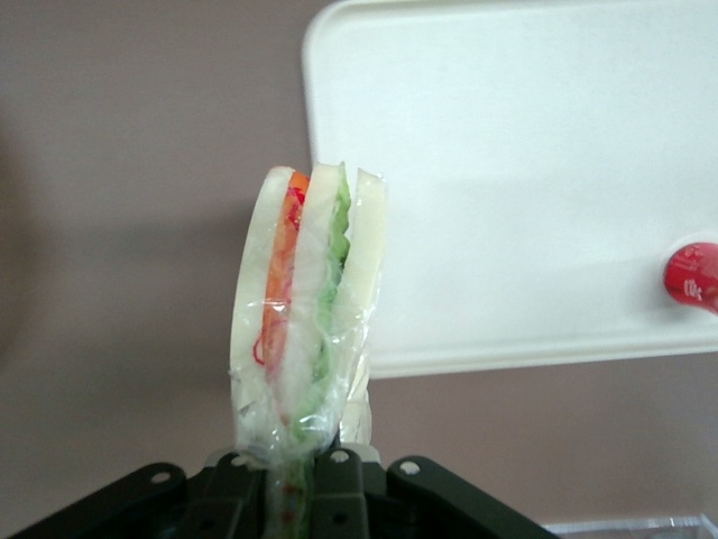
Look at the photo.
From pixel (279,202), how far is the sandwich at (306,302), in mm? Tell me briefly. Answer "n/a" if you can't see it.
That's roughly 42 mm.
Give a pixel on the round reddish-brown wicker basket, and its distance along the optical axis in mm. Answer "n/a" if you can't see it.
n/a
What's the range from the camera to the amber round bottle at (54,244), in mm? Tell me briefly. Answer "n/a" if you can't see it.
n/a
